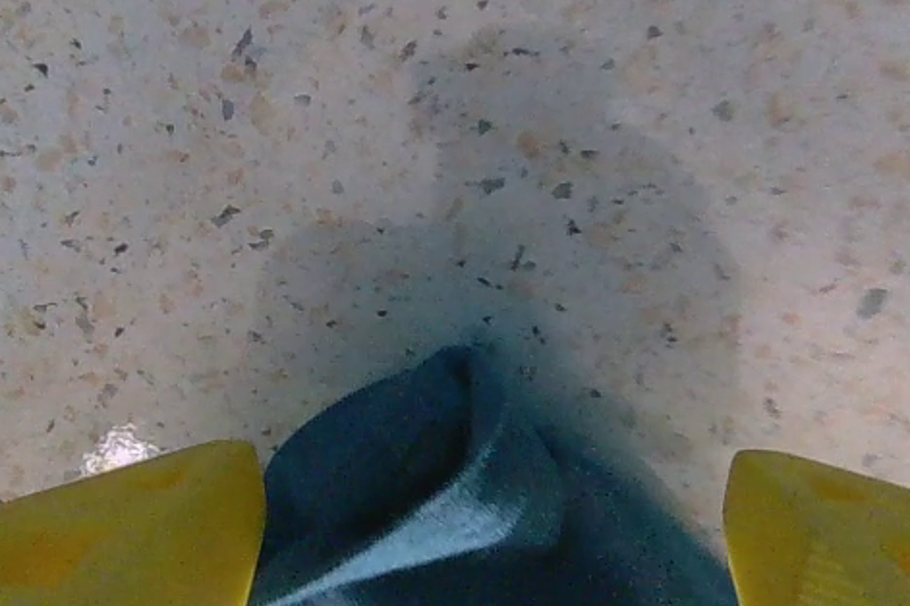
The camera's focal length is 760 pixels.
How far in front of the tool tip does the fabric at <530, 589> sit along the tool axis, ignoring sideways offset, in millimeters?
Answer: 11
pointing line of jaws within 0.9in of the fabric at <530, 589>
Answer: no
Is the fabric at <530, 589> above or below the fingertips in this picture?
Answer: below
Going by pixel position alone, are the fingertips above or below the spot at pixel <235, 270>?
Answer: below
